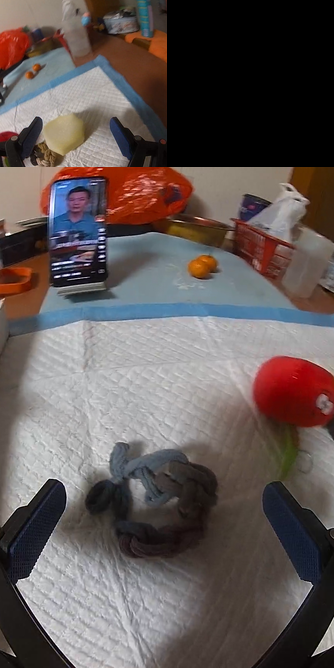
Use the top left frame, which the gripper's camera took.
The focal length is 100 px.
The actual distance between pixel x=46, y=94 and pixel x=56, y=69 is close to 11.9 centimeters.
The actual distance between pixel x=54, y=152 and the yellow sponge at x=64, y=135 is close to 3.8 centimeters.
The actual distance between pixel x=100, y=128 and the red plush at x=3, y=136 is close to 18.3 centimeters.
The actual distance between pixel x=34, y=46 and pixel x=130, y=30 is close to 54.4 centimeters.
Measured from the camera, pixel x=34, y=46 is 49.7 centimeters away.
